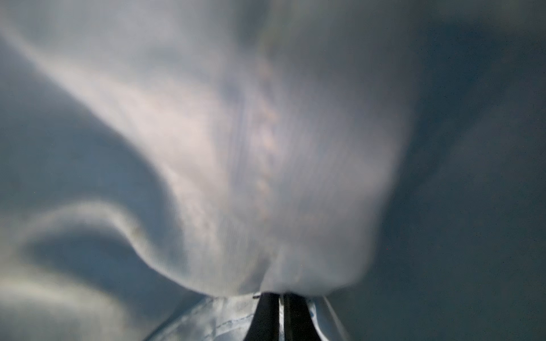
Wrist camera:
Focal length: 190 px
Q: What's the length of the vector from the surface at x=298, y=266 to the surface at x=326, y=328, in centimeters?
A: roughly 3.0 cm
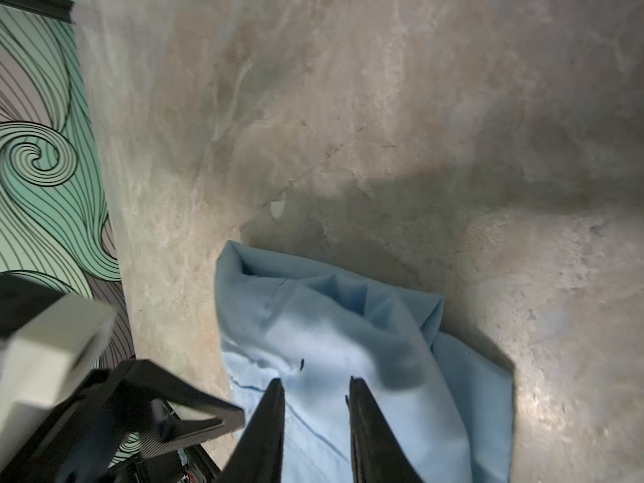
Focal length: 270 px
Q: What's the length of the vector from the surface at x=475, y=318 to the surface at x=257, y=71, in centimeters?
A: roughly 21.8 cm
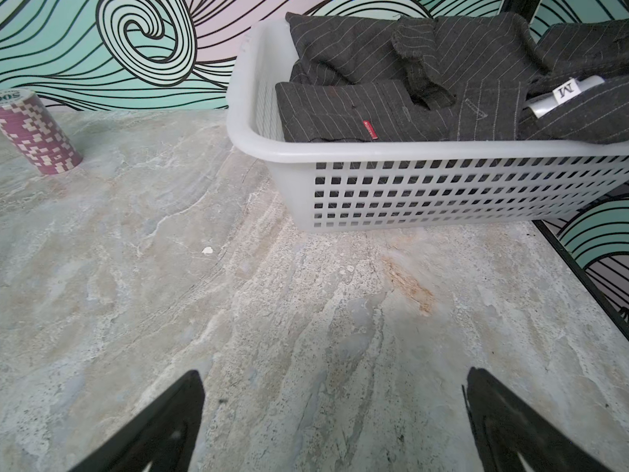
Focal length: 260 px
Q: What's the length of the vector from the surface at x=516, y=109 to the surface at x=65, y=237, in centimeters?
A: roughly 35.8 cm
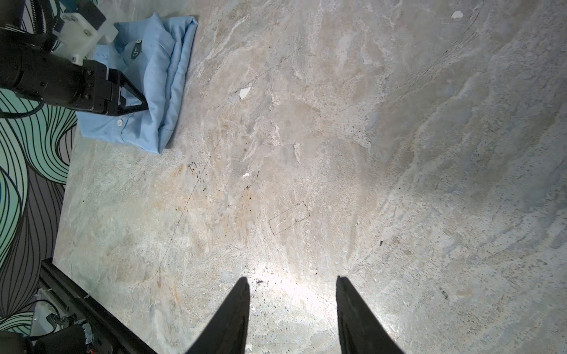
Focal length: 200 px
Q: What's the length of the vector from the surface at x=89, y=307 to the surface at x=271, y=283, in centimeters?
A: roughly 45.6 cm
